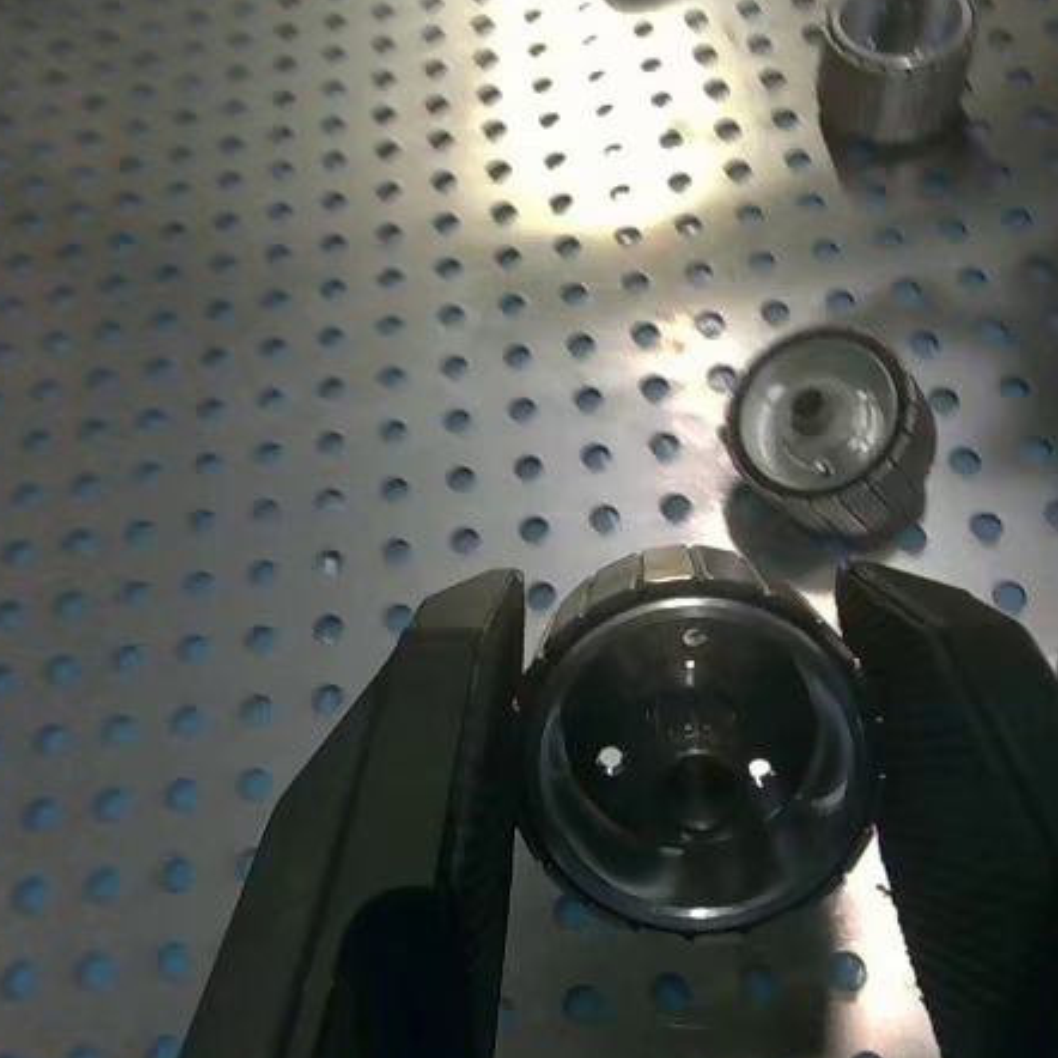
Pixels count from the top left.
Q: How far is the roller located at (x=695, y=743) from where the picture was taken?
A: 3.6 inches.
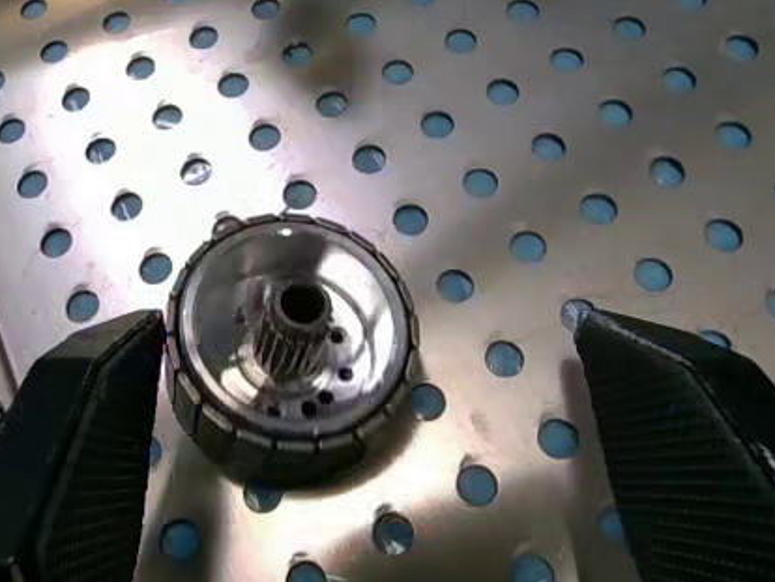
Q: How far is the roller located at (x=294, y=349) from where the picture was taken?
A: 3.9 inches.
